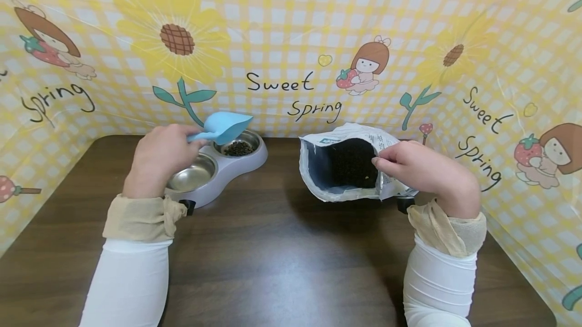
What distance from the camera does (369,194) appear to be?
0.391m

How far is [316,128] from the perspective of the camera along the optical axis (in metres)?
0.696

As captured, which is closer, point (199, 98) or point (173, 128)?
point (173, 128)

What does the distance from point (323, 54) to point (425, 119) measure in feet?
1.491

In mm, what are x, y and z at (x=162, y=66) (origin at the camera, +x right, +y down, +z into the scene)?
(-278, -218, 449)

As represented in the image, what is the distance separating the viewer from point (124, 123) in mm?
598

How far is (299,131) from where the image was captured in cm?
69.8

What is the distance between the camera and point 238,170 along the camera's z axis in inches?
22.19

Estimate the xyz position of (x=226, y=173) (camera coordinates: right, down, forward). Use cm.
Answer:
(-17.5, 2.6, 53.3)

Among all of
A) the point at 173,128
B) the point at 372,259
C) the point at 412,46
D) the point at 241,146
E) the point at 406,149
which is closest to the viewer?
the point at 406,149

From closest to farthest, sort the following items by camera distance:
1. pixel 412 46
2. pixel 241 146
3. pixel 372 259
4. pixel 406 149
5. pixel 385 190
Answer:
pixel 406 149
pixel 385 190
pixel 372 259
pixel 412 46
pixel 241 146

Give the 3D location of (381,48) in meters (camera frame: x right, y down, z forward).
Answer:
(0.187, -0.293, 0.506)

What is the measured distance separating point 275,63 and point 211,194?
1.167ft

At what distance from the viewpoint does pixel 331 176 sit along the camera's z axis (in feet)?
1.856

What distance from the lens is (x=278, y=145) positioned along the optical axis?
701mm

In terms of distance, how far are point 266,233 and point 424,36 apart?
0.599 metres

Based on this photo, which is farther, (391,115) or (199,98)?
(391,115)

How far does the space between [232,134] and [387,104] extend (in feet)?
1.464

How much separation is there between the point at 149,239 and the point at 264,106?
0.411m

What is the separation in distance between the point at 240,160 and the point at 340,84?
33.5 cm

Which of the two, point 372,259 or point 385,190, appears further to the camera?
point 372,259

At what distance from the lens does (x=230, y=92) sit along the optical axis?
1.697 ft

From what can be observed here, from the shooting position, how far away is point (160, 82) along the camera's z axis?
477 mm
